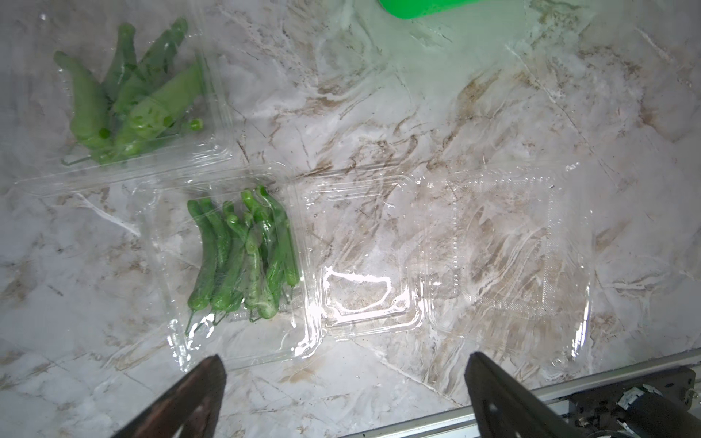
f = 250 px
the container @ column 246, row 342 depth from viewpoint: 11 inches.
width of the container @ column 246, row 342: 7 inches.
